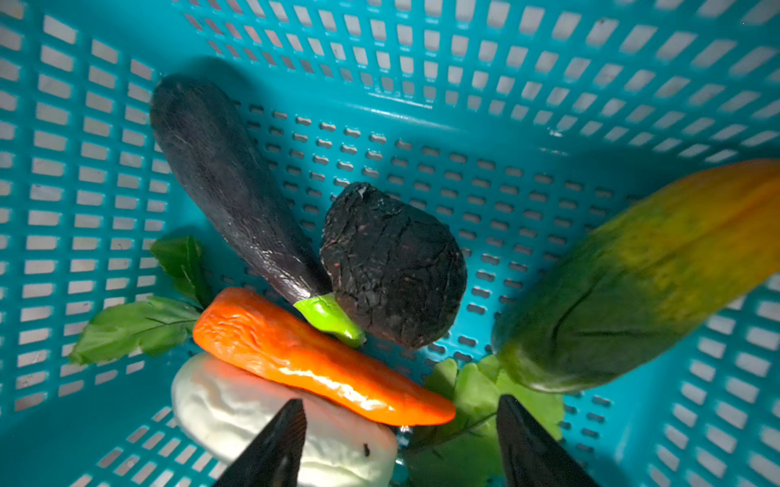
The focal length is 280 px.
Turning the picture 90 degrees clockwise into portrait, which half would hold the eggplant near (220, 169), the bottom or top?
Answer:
Top
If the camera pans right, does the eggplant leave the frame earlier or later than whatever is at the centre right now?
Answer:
Earlier
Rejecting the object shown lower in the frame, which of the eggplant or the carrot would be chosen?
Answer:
The eggplant
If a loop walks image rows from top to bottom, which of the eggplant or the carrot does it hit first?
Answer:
The eggplant
